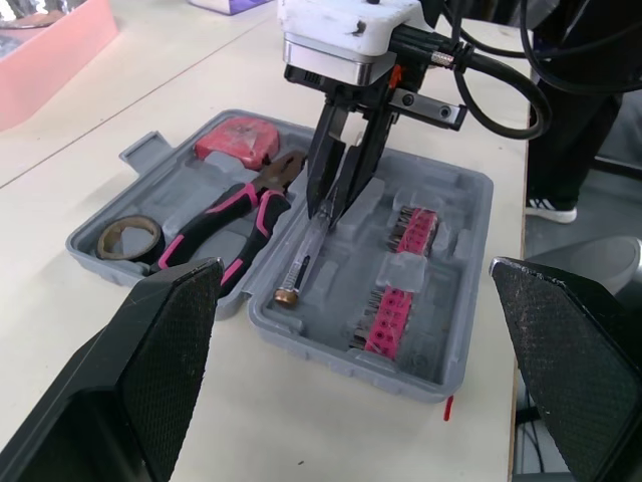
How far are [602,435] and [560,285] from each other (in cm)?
2.7

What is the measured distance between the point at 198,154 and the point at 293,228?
0.13 m

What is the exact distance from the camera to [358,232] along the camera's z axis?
27.9 cm

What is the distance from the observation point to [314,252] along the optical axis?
0.26m

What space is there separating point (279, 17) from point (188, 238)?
0.500 ft

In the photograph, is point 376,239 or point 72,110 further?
point 72,110

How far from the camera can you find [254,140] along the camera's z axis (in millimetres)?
333

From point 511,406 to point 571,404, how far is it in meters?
0.16

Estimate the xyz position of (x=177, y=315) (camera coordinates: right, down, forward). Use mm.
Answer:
(-26, 14, 72)

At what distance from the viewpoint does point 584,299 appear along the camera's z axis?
2.81 inches

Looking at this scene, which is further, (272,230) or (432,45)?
(272,230)

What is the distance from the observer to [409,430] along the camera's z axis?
7.73 inches

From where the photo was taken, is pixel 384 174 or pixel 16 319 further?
pixel 384 174

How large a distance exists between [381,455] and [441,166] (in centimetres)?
22.2

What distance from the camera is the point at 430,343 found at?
0.735ft

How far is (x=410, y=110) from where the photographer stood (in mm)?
209

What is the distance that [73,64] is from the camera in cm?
43.6

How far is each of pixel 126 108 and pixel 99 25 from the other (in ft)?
0.57

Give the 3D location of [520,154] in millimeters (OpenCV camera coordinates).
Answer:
(197, -82, 387)

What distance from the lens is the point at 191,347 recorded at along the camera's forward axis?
0.258ft

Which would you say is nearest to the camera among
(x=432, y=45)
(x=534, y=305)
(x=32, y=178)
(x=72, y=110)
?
(x=534, y=305)

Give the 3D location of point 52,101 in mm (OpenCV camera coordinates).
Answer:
(-272, -137, 400)

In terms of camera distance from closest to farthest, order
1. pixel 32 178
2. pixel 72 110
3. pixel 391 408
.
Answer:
pixel 391 408 → pixel 32 178 → pixel 72 110
